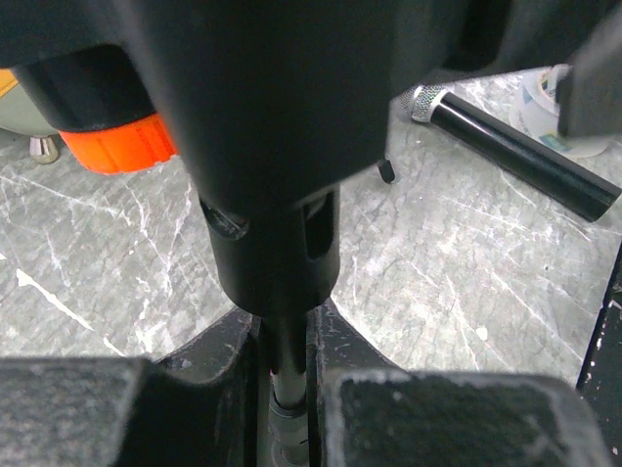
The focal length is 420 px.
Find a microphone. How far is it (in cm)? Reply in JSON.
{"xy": [581, 190], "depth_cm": 38.0}
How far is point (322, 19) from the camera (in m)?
0.04
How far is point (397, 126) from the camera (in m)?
0.47
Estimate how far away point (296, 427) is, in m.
0.13
